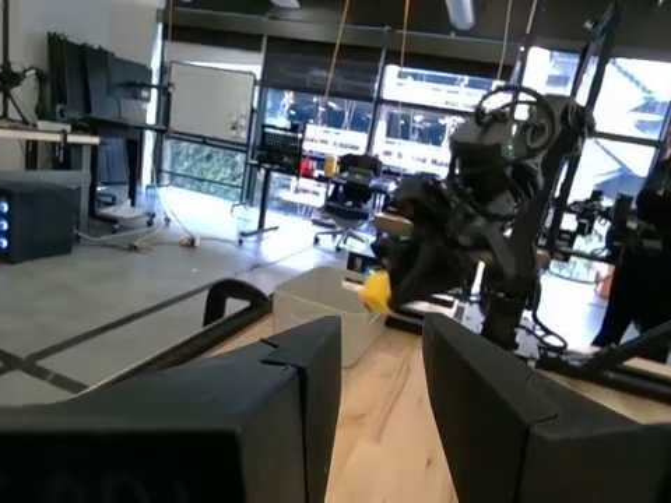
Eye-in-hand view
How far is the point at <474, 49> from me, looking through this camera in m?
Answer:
4.01 meters
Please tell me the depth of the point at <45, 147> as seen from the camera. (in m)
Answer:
3.54 meters
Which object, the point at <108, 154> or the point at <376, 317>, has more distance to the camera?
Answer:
the point at <108, 154>
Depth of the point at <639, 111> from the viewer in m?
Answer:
3.60 meters
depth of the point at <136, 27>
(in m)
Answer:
4.57 meters
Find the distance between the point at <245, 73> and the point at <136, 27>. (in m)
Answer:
1.22 meters
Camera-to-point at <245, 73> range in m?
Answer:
4.51 meters
